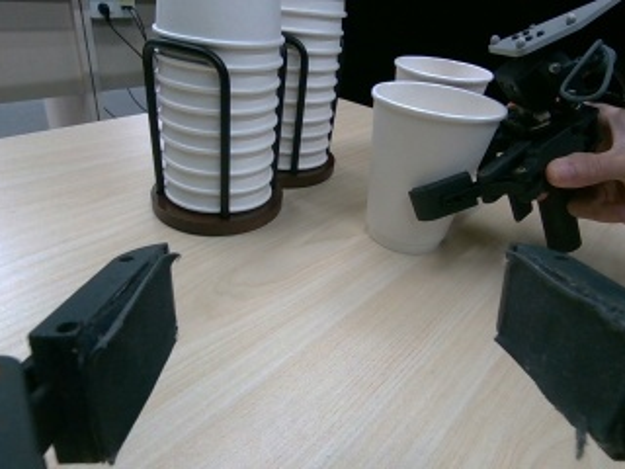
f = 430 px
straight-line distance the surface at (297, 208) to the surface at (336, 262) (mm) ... 76
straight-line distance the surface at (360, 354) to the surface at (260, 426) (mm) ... 68
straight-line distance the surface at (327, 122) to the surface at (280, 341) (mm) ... 221
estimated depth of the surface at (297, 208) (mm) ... 354
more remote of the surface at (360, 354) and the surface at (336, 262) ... surface at (336, 262)
